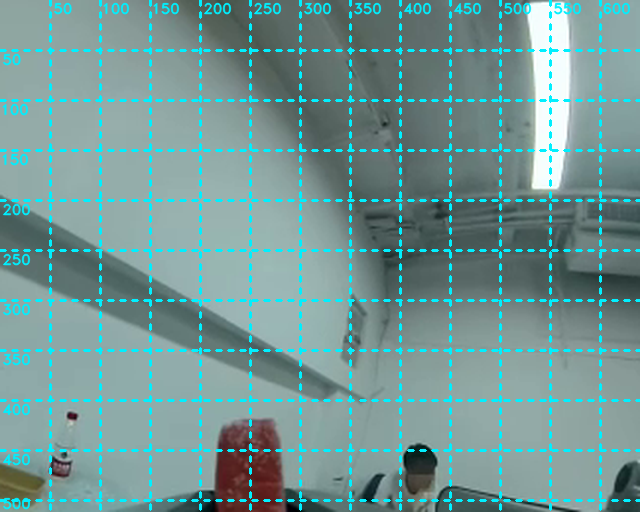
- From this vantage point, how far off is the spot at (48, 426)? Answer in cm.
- 58.5 centimeters
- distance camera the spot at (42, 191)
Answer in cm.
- 64.9 centimeters
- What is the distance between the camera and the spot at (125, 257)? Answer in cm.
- 85.8 centimeters
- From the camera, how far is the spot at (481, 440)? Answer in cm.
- 220.5 centimeters
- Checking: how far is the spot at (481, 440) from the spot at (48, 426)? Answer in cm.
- 299.9 centimeters
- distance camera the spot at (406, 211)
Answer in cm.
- 279.9 centimeters
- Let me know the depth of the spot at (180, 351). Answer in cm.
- 114.6 centimeters
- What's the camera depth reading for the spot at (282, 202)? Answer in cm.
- 175.1 centimeters
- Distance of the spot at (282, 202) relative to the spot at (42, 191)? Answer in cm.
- 123.6 centimeters
